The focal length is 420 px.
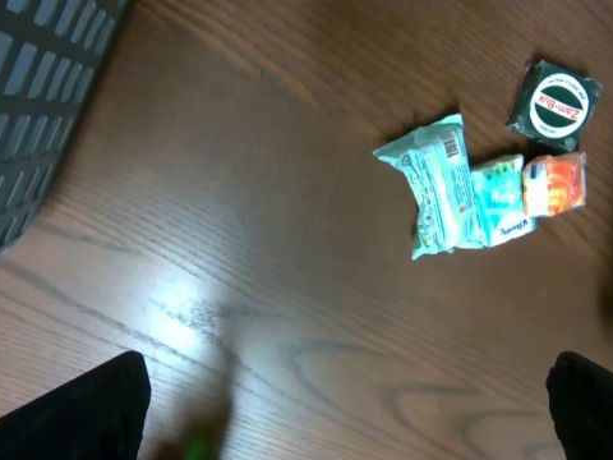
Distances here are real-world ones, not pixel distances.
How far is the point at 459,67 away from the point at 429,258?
0.584ft

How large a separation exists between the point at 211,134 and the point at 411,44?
0.19 metres

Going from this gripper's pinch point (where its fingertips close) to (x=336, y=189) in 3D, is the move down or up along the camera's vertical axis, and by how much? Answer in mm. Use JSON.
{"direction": "up", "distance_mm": 70}

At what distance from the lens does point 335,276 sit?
0.39 m

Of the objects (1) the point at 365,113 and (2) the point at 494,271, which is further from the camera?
(2) the point at 494,271

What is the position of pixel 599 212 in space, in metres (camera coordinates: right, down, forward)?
(0.304, -0.018, 0.401)

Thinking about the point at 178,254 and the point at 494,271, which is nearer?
the point at 178,254

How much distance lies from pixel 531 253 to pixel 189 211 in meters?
0.33

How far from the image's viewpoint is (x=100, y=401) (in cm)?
8.0

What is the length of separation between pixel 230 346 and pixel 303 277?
9.3 cm

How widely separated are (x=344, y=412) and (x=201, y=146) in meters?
0.29

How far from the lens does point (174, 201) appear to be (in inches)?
14.22

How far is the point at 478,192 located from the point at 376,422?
255mm

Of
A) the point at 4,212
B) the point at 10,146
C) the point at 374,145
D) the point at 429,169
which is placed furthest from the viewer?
the point at 374,145

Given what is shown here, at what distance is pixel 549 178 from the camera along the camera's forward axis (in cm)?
33.9

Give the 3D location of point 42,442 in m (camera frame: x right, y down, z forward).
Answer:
(-0.040, 0.032, 0.066)

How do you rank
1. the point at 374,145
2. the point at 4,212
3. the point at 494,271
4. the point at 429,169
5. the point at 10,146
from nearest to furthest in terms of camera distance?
the point at 10,146 < the point at 4,212 < the point at 429,169 < the point at 374,145 < the point at 494,271

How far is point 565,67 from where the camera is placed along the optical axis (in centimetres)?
36.9

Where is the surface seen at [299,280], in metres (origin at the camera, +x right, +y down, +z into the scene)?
(-0.005, 0.047, 0.385)

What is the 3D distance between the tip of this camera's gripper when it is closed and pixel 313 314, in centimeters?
30.2

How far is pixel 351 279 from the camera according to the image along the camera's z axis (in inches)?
15.34

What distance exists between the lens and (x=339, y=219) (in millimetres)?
377

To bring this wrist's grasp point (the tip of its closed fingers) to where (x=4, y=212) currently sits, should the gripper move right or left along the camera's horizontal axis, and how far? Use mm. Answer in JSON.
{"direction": "left", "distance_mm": 203}

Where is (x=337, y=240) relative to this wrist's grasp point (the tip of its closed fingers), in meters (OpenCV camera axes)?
(0.022, -0.024, 0.286)

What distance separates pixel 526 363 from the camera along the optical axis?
16.81 inches

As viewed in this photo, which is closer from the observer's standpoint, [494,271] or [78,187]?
[78,187]

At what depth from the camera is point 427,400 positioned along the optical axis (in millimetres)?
423
